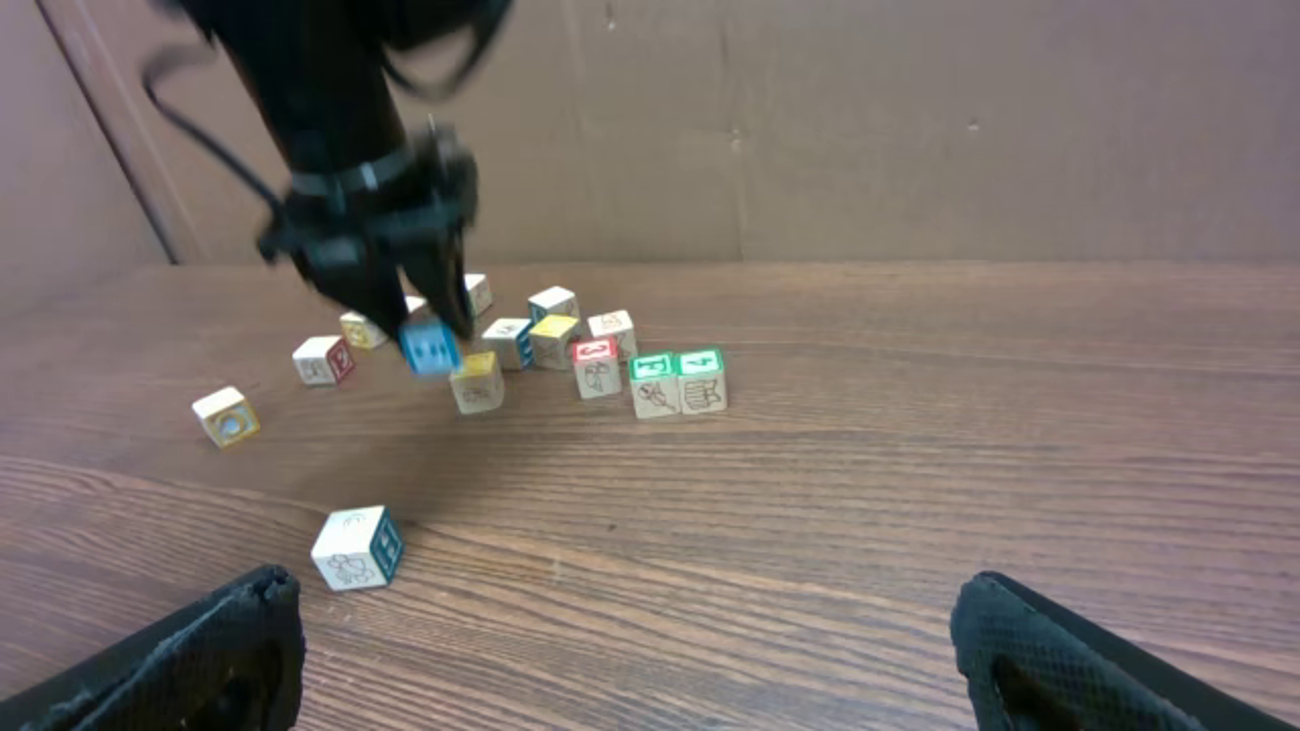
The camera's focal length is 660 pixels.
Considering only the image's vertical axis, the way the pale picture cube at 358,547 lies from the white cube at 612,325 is down.
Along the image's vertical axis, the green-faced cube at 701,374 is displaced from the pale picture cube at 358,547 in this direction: up.
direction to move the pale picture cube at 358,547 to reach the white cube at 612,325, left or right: right
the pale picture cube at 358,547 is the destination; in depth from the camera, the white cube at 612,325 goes closer
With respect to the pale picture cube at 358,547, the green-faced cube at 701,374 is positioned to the right in the frame.
